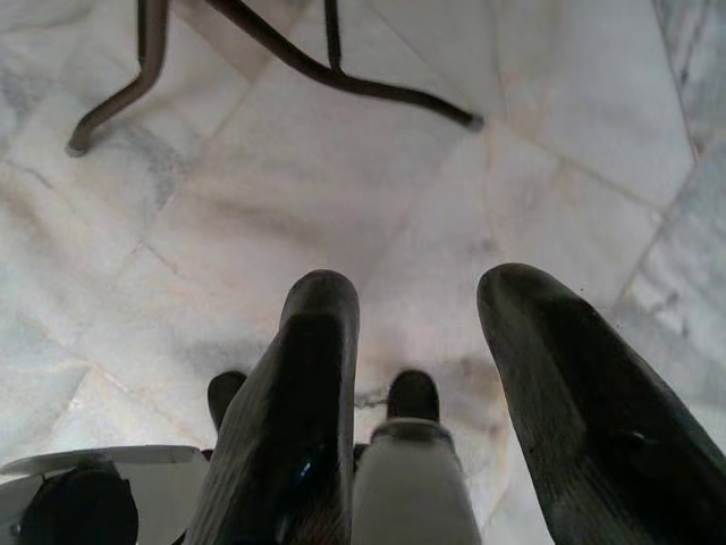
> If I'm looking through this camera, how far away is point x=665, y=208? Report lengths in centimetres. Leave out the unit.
65.9
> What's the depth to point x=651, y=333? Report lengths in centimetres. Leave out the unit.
64.2
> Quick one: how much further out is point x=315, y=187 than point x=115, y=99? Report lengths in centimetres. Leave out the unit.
10.6
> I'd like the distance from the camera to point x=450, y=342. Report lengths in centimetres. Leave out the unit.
64.3
